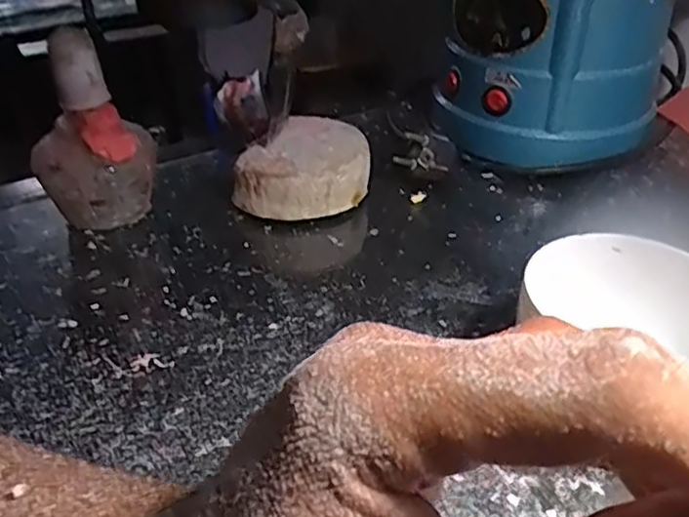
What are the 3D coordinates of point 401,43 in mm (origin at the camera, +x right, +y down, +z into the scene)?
(88, -333, 1039)

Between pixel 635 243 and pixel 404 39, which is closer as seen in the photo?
pixel 635 243

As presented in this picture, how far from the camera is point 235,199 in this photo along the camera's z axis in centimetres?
43.7

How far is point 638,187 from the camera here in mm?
479

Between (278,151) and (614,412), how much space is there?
35.7 centimetres

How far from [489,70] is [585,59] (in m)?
0.06

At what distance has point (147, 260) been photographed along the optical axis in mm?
400

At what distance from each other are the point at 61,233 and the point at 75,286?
62 mm

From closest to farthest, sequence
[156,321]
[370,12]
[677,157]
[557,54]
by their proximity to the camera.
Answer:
[156,321]
[557,54]
[677,157]
[370,12]

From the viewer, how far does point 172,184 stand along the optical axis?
0.48 m

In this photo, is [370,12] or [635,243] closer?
[635,243]

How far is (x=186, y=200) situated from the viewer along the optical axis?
18.04 inches

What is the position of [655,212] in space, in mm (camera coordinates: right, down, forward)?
(215, -32, 464)

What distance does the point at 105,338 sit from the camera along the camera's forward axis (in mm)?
346

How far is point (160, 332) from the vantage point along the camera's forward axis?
1.148ft

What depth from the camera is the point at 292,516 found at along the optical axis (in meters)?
0.11

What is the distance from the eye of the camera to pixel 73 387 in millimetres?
317

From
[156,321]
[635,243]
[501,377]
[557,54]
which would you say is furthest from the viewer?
[557,54]

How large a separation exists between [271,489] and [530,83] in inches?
15.84

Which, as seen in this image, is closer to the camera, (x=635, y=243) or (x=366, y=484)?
(x=366, y=484)

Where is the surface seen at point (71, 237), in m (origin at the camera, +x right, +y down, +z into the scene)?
(-0.172, -0.013, 0.423)

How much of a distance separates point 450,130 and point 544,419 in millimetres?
436
